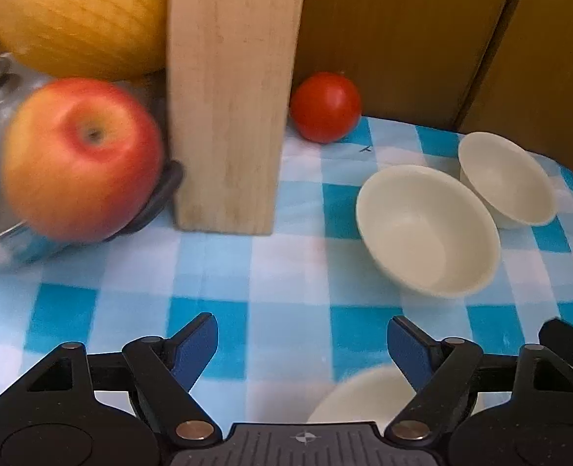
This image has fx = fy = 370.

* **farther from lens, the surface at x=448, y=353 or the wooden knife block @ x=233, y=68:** The wooden knife block @ x=233, y=68.
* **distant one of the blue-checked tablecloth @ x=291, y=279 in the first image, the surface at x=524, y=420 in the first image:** The blue-checked tablecloth @ x=291, y=279 in the first image.
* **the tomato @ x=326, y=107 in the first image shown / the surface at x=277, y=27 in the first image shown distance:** 14.0 centimeters.
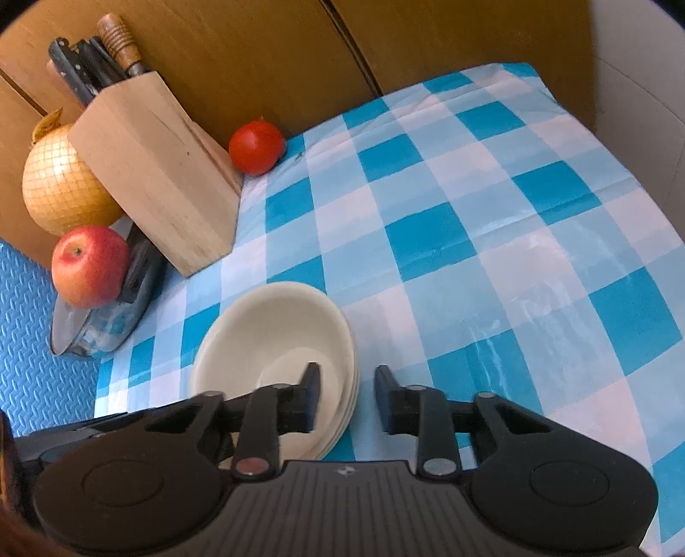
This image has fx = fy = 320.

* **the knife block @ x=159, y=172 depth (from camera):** 23.9 centimeters.
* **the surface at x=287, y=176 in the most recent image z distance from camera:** 33.6 centimeters.
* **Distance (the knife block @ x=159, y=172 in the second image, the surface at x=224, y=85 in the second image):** 15.6 centimeters.
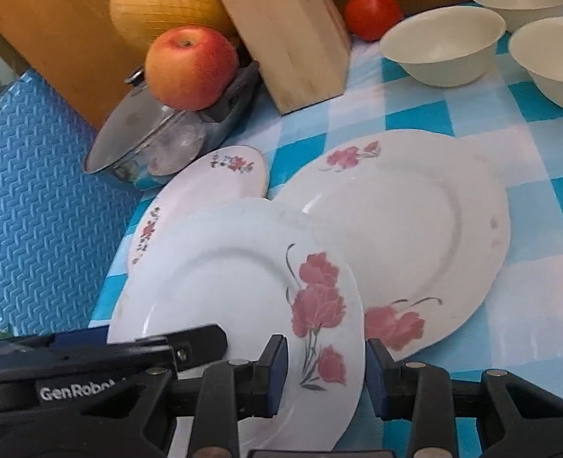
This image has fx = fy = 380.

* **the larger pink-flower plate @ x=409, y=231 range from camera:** 21.4 centimeters.
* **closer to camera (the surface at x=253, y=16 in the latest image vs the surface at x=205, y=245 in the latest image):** The surface at x=205, y=245 in the latest image.
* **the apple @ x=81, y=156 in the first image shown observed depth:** 12.8 centimeters.
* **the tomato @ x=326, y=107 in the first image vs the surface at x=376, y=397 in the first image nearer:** The surface at x=376, y=397 in the first image.
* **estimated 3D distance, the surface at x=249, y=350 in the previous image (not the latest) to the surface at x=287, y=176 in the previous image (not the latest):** 22.3 centimeters.
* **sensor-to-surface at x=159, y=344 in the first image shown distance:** 10.5 centimeters.
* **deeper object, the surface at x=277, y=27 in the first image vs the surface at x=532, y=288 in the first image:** The surface at x=532, y=288 in the first image.
